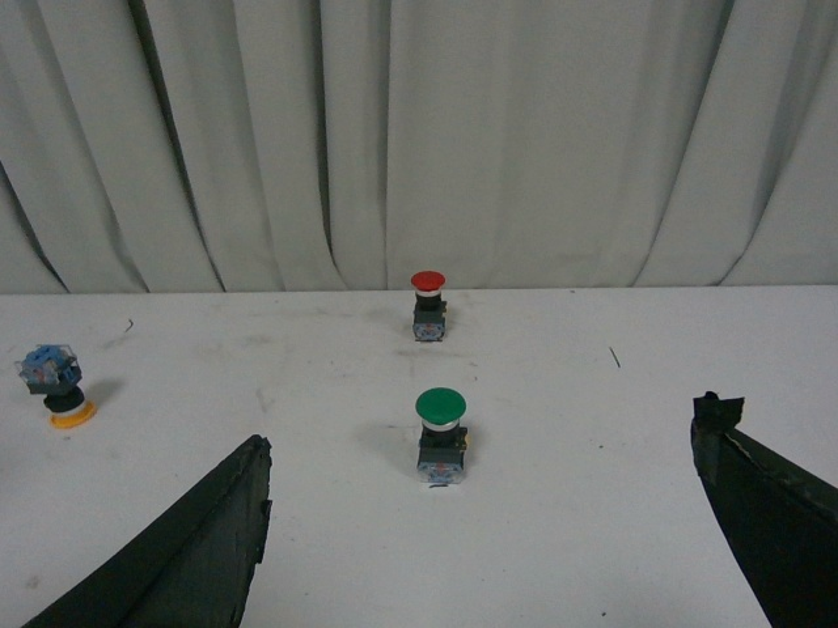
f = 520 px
If pixels are streamed from the bottom row upward, does the red button near column 428, row 280 arrive after the green button near column 440, row 406?
Options: no | yes
yes
To drag a selection box from the center of the green button near column 440, row 406 to the center of the red button near column 428, row 280 in top-origin pixel coordinates, would the y displacement be negative or positive?
Options: positive | negative
negative
